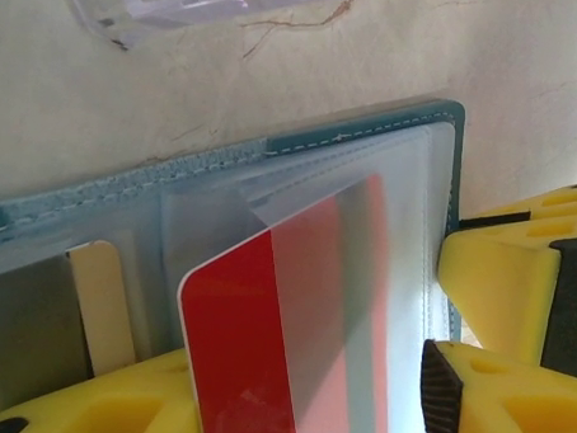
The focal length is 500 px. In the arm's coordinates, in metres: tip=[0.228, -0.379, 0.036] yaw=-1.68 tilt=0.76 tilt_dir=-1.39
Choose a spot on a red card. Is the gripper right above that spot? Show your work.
Red card: pixel (247, 380)
Going straight down, the gripper lands at: (326, 362)
Error right in the image ≈ -0.021 m
Error up in the image ≈ 0.011 m (as if seen from straight overhead; perspective puts the point's pixel below the landing spot)
Image right, in the arm's axes = (cos(yaw), sin(yaw)) = (cos(-1.68), sin(-1.68)) = (-0.109, -0.994)
Image up, in the arm's axes = (-sin(yaw), cos(yaw)) = (0.994, -0.109)
Move = error right · image right + error up · image up = -0.021 · (-0.109, -0.994) + 0.011 · (0.994, -0.109) = (0.013, 0.020) m
Target = tip + move = (0.228, -0.379) + (0.013, 0.020) = (0.241, -0.359) m
Length of the move = √(0.013² + 0.020²) = 0.024 m
Lined up (within 0.02 m)? 0.024 ≥ 0.02, so no
